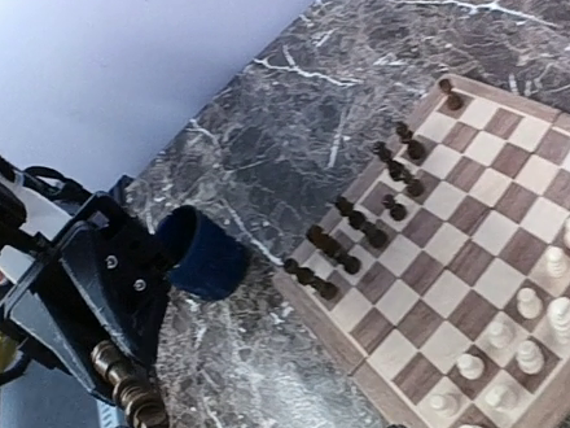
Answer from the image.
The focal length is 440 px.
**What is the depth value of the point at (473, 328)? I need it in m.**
0.296 metres

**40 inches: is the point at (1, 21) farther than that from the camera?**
no

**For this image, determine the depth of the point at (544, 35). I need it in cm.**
40.7 centimetres

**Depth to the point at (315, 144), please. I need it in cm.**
54.9 centimetres

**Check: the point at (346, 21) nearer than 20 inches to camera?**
no

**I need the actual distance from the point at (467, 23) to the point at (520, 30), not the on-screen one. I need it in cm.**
7.6 centimetres

